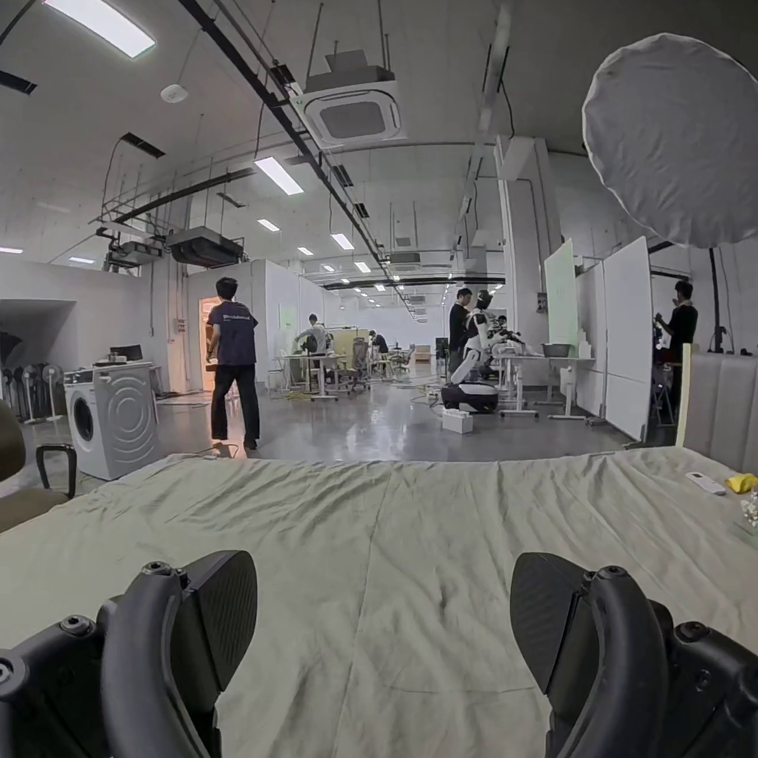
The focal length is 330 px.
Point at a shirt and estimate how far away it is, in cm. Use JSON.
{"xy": [460, 311], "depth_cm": 423.2}
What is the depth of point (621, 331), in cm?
262.3
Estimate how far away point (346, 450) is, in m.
2.94
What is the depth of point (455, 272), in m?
7.30
